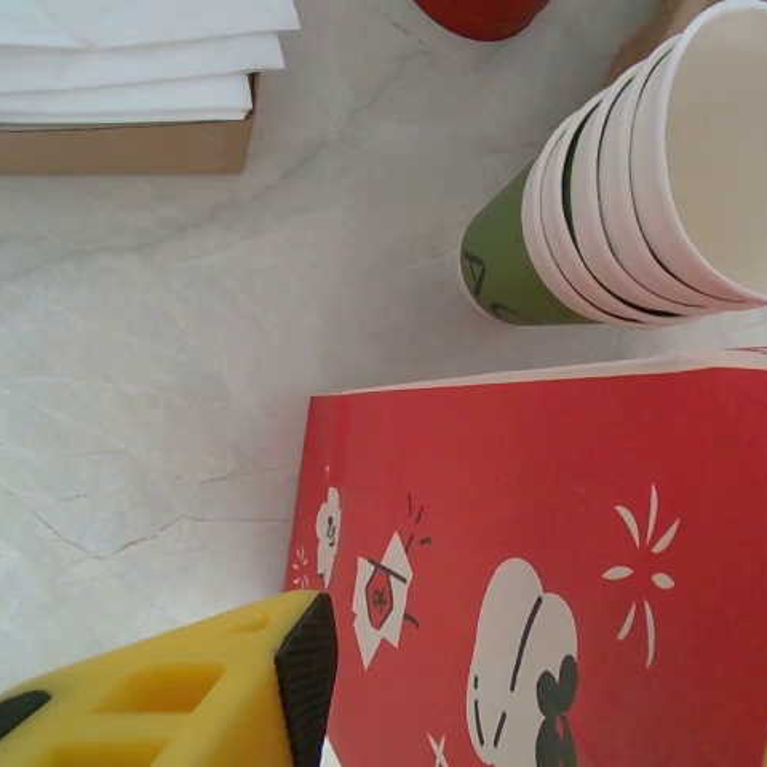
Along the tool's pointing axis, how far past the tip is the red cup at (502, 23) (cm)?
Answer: about 30 centimeters
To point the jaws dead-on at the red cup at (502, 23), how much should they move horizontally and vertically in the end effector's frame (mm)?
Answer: right by 15 millimeters, up by 100 millimeters
